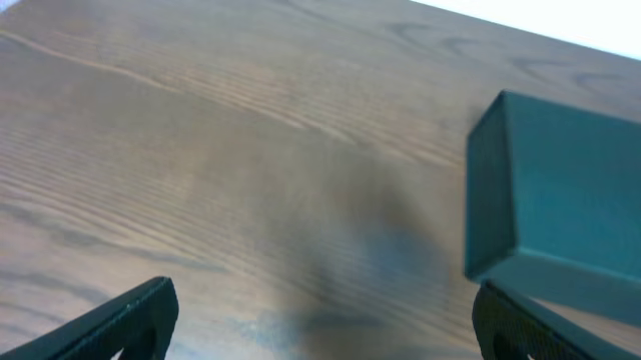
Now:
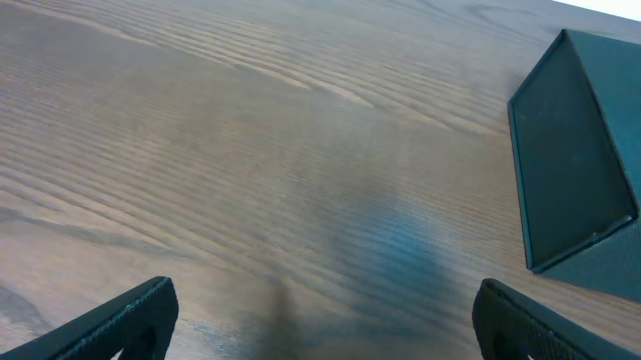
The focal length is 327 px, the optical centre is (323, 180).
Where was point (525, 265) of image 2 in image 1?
[463, 272]
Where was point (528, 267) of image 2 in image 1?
[465, 274]
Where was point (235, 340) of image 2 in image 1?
[255, 329]
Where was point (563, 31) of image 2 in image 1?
[502, 93]
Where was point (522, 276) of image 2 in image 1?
[460, 281]
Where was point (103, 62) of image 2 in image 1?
[142, 110]
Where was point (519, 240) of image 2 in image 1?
[460, 254]
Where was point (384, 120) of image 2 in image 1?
[364, 156]
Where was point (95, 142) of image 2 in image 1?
[144, 181]
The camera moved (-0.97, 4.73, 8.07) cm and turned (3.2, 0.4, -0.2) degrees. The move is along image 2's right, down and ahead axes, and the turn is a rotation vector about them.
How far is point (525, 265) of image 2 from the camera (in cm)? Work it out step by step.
Match in image 1: (463, 272)
Lens distortion: small
Corrected for the turn = (463, 272) rotated by (-3.2, -0.4, 0.2) degrees = (462, 292)
Shift in x = 462 − 525 = -63 px
Pixels from centre = 462 − 323 = 139 px
Depth = (focal length × move right − pixels from centre × move ahead) / shift = (327 × (-0.97) − 139 × 8.07) / (-63) = (-317.19 − 1121.73) / (-63) = -1438.92 / (-63) = 22.8 cm
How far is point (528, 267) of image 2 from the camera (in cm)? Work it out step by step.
Match in image 1: (465, 274)
Lens distortion: small
Corrected for the turn = (465, 274) rotated by (-3.2, -0.4, 0.2) degrees = (464, 294)
Shift in x = 464 − 528 = -64 px
Pixels from centre = 464 − 323 = 141 px
Depth = (focal length × move right − pixels from centre × move ahead) / shift = (327 × (-0.97) − 141 × 8.07) / (-64) = (-317.19 − 1137.87) / (-64) = -1455.06 / (-64) = 22.7 cm
